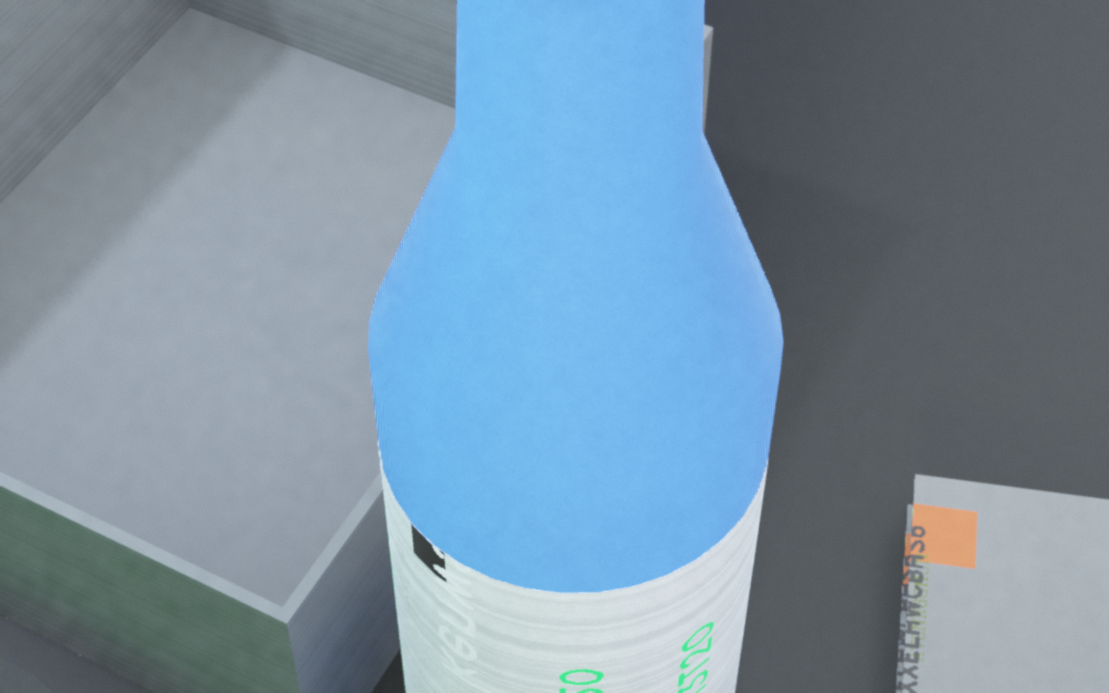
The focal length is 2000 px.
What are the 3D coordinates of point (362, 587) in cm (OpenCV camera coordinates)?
(-3.6, 4.6, 38.1)

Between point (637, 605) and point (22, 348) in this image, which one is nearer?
point (637, 605)

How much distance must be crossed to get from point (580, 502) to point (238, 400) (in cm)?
19.6

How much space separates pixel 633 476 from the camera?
270 mm

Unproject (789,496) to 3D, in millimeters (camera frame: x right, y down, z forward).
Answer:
(52, 33, 439)

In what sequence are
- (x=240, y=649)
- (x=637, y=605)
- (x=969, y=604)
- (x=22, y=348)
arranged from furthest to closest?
(x=22, y=348) > (x=969, y=604) > (x=240, y=649) > (x=637, y=605)

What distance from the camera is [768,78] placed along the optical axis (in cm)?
52.3

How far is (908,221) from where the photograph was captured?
491mm

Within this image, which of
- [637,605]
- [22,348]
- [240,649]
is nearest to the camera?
[637,605]

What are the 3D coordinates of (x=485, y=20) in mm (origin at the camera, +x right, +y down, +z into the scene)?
(-8, -38, 231)

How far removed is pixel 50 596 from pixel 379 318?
0.482 ft

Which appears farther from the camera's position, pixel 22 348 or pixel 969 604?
pixel 22 348

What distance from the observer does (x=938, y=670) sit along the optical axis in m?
0.398

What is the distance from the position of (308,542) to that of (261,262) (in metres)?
0.082

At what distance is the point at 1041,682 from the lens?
1.301 feet

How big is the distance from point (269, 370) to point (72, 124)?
0.097 metres

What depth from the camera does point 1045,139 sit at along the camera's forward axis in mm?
509

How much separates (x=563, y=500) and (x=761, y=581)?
16.3 centimetres

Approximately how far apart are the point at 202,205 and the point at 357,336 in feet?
0.190

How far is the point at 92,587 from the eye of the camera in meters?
0.385

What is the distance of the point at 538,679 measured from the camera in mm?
309

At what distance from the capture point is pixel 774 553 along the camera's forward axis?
1.411ft
